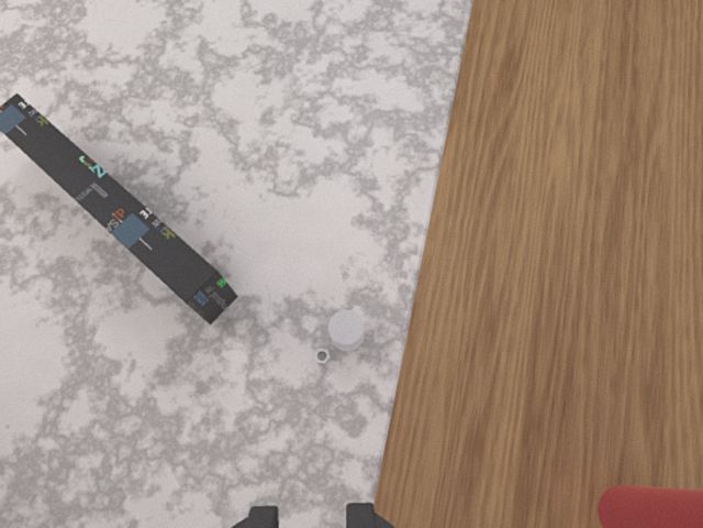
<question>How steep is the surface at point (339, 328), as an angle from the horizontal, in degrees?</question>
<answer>0 degrees</answer>
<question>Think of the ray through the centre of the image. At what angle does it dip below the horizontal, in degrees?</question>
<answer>69 degrees</answer>
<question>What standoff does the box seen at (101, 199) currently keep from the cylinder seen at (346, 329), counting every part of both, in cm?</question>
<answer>7 cm</answer>
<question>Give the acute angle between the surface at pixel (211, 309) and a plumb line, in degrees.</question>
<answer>0 degrees</answer>
